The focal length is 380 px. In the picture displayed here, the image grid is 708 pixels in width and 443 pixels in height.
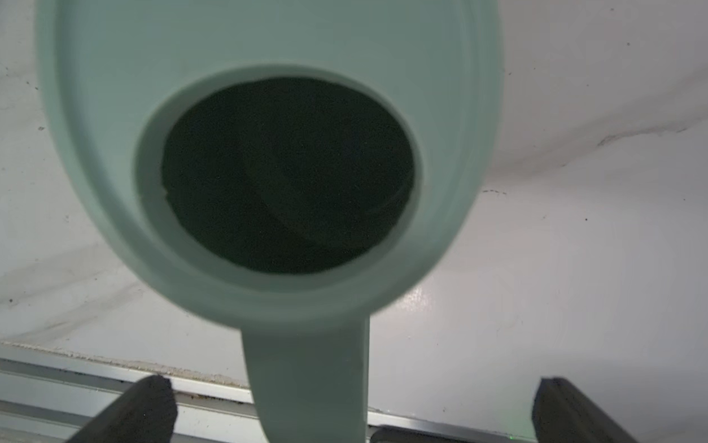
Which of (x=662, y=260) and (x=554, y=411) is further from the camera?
(x=662, y=260)

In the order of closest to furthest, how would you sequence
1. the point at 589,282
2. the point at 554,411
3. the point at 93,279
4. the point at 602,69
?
the point at 554,411
the point at 602,69
the point at 589,282
the point at 93,279

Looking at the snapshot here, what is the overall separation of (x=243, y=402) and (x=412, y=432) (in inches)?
4.48

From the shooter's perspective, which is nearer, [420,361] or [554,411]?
[554,411]

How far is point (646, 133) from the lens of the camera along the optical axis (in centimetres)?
21.5

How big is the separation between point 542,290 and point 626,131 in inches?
3.95

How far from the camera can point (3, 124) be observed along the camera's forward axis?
0.243m

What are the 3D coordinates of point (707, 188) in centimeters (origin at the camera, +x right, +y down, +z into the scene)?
(20.6, -1.9, 21.8)

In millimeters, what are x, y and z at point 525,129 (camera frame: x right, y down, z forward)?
(102, -52, 220)

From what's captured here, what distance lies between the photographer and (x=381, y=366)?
25.6cm

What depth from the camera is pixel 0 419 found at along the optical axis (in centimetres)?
28.5

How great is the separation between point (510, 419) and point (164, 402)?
0.230 metres

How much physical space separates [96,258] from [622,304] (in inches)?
13.18

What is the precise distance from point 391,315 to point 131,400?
0.180m

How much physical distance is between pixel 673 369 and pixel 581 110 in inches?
6.29

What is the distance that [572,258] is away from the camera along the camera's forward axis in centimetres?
23.2

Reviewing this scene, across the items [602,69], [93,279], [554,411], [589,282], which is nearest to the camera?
[554,411]

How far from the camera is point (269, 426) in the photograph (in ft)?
0.373

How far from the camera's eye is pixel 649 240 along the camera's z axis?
22.7 cm

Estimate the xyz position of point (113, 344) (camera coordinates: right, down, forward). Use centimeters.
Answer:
(-16.3, 7.6, 26.7)

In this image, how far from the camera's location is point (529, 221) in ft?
0.755

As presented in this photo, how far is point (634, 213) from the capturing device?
0.225m
